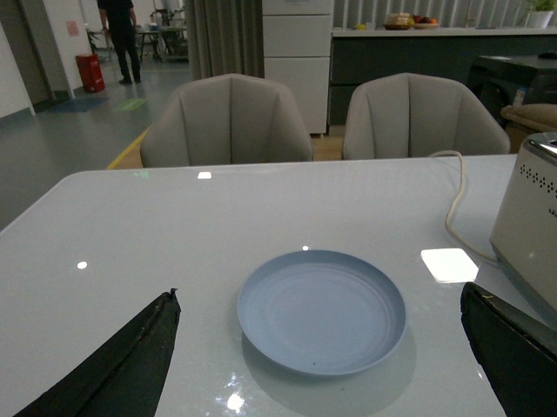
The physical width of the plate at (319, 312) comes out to 8 inches.
